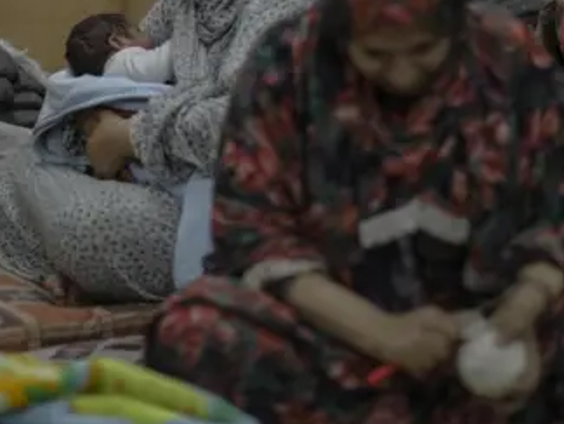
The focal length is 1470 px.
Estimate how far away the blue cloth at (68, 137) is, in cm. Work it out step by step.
Edges: (45, 89), (170, 88)
Physical size ≈ 20.1 cm
Size in pixels = √((170 - 45)² + (89 - 88)²) = 125 px
Distance from the camera = focal length · physical size / size in pixels = 1470 · 20.1 / 125 = 236.4 cm
